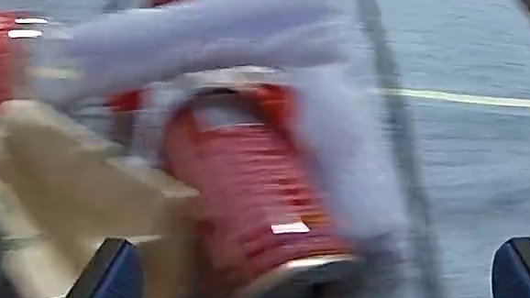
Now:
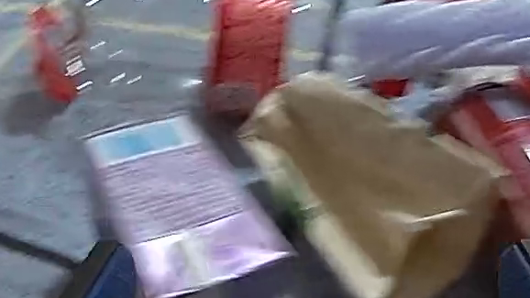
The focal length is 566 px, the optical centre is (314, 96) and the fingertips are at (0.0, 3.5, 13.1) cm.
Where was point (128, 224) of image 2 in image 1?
out of view
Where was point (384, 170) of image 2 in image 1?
[85, 195]
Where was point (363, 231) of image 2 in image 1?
[73, 259]
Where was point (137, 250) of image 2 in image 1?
out of view
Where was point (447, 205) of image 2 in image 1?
[141, 229]
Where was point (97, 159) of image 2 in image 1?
out of view
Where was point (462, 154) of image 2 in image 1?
[141, 175]
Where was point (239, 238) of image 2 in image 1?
out of view
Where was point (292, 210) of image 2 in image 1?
out of view
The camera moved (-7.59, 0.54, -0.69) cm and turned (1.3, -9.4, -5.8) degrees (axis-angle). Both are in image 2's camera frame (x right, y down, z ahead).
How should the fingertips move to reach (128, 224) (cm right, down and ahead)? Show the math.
In image 1: out of view, so can't triangulate
Estimated depth ≈ 13.8 cm
Right of the camera ≈ -4.8 cm
Down from the camera ≈ 3.3 cm
From the fingertips = (right, down, depth) - fingertips = (-4.8, 3.3, 13.8) - (0.0, 3.5, 13.1) = (-4.8, -0.2, 0.7) cm
If I closed now, would that point be between the fingertips? maybe
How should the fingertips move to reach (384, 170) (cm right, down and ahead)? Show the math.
In image 1: (85, 195)
Lens distortion: too large to triangulate
Estimated depth ≈ 19.6 cm
Right of the camera = (x - centre x) · depth / focal length = (384 - 314) · 19.6 / 566 = 2.4 cm
Down from the camera = (y - centre y) · depth / focal length = (170 - 96) · 19.6 / 566 = 2.6 cm
From the fingertips = (right, down, depth) - fingertips = (2.4, 2.6, 19.6) - (0.0, 3.5, 13.1) = (2.4, -0.9, 6.5) cm
If I closed now, would that point be between the fingertips? no
